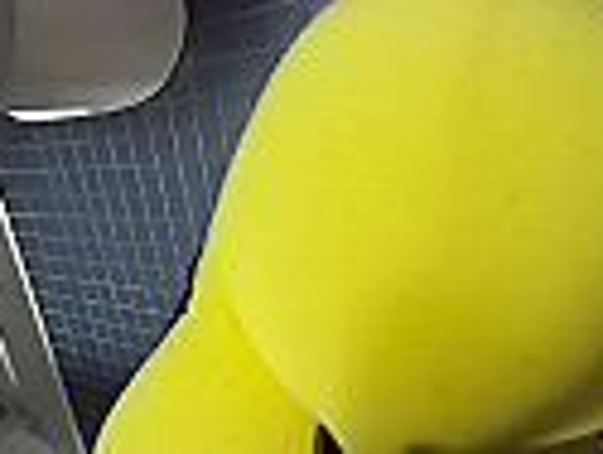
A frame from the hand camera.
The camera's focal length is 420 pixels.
* **farther target (the surface at <127, 340>, the surface at <209, 127>):** the surface at <127, 340>
* **the surface at <74, 335> depth estimate:** 103.2 cm
* **range to the surface at <123, 156>:** 77.0 cm
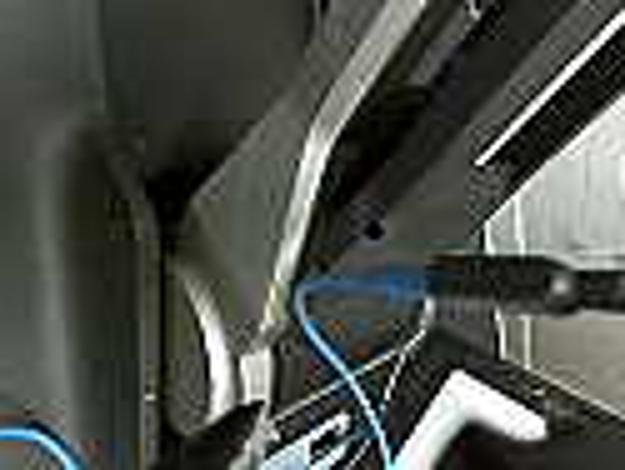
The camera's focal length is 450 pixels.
* **farther target (the surface at <77, 302>, the surface at <257, 322>):** the surface at <77, 302>
* **the surface at <177, 57> depth estimate:** 28.9 cm
* **range to the surface at <597, 372>:** 164.4 cm
